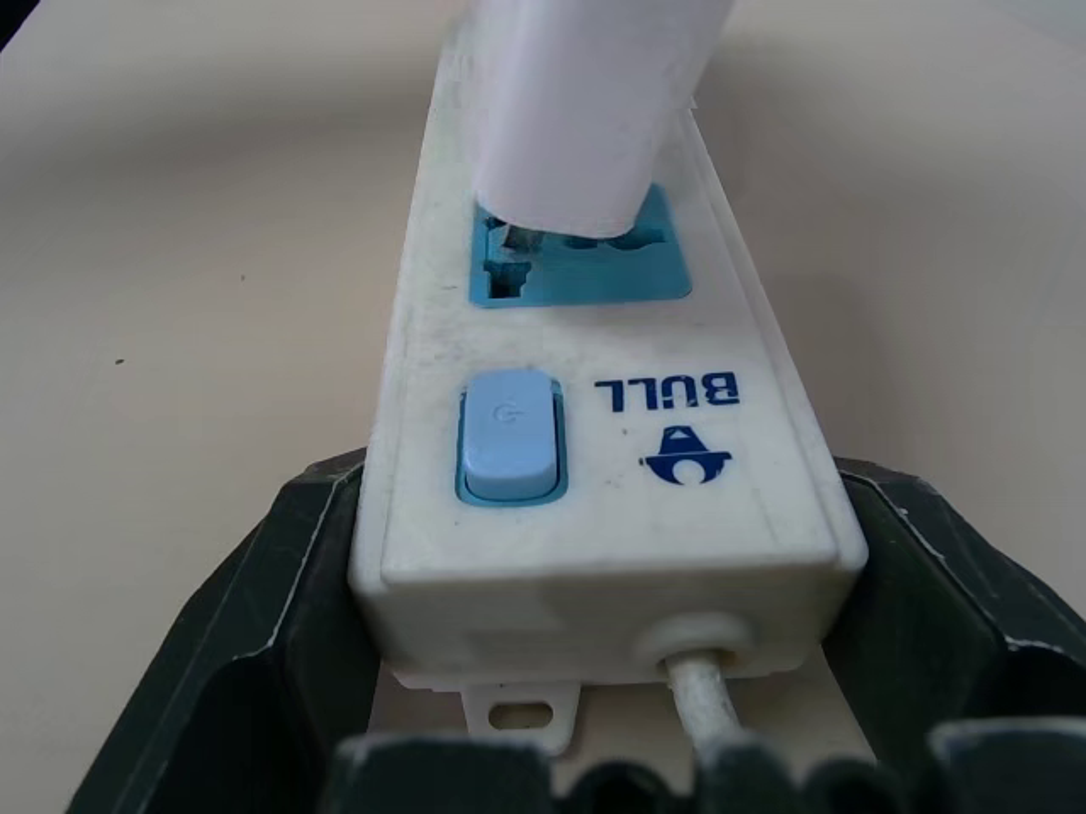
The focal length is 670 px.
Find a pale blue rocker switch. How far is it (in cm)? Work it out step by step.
Position in the image: (506, 440)
Edges: (460, 437), (562, 437)
Apparent span = 562 − 460 = 102 px
Physical span ≈ 1.2 cm
Depth = focal length × physical span ÷ apparent span = 670 × 1.2 ÷ 102 = 7.9 cm
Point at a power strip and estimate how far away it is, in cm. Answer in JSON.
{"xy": [593, 440], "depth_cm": 7.8}
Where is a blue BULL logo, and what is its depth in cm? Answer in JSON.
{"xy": [676, 423], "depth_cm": 7.9}
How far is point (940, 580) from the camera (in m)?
0.062
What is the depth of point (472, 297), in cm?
9.6
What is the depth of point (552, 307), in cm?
9.3
